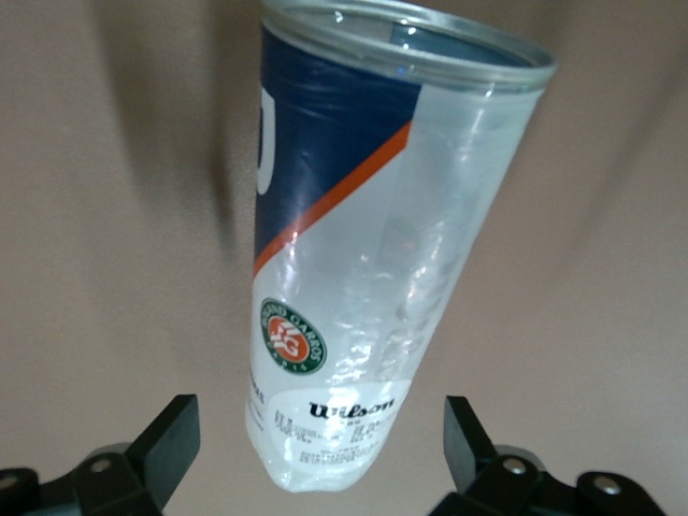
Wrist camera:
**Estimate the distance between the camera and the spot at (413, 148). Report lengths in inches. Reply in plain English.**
In camera coordinates, the spot at (413, 148) has a depth of 3.5 inches.

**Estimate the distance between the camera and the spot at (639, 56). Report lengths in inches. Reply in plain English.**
In camera coordinates, the spot at (639, 56) has a depth of 6.0 inches.

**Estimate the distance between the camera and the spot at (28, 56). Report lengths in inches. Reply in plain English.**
In camera coordinates, the spot at (28, 56) has a depth of 5.2 inches.

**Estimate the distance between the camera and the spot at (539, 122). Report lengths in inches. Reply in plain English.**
In camera coordinates, the spot at (539, 122) has a depth of 6.5 inches.

